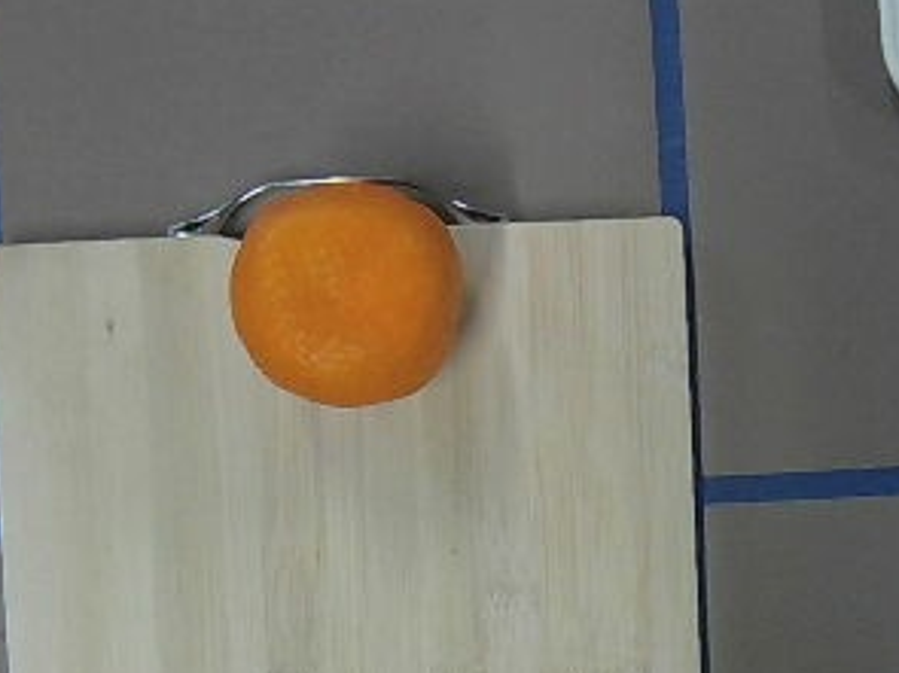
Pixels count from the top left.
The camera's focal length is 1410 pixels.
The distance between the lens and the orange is 432 millimetres.
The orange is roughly 71 millimetres across.
